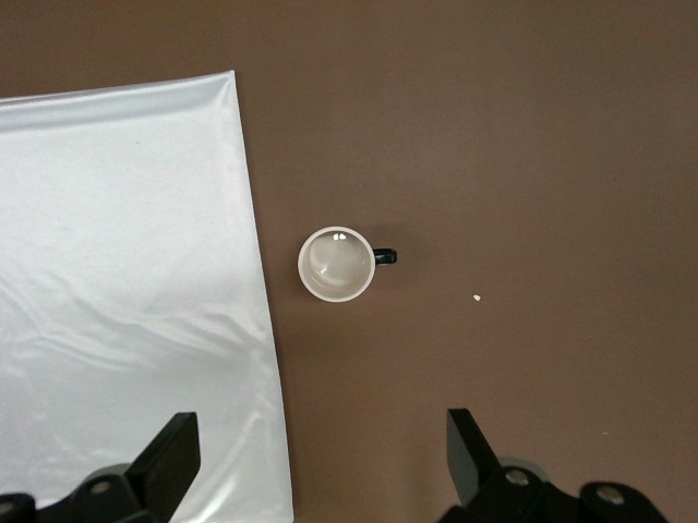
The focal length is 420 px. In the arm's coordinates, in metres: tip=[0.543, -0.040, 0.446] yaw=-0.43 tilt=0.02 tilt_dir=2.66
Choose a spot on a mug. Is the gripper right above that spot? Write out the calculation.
Mug: pixel (338, 264)
Going straight down, the gripper lands at: (347, 268)
Offset right in the image ≈ -0.013 m
Offset up in the image ≈ 0.007 m
Image right, in the arm's axes = (cos(yaw), sin(yaw)) = (cos(-0.43), sin(-0.43)) = (0.909, -0.417)
Image up, in the arm's axes = (-sin(yaw), cos(yaw)) = (0.417, 0.909)
Move = offset right × image right + offset up × image up = -0.013 × (0.909, -0.417) + 0.007 × (0.417, 0.909) = (-0.009, 0.012) m
New position = tip + move = (0.543, -0.040) + (-0.009, 0.012) = (0.534, -0.028) m
Distance to move = √((-0.009)² + 0.012²) = 0.015 m
Lined up (within 0.02 m)? 0.015 < 0.02, so yes
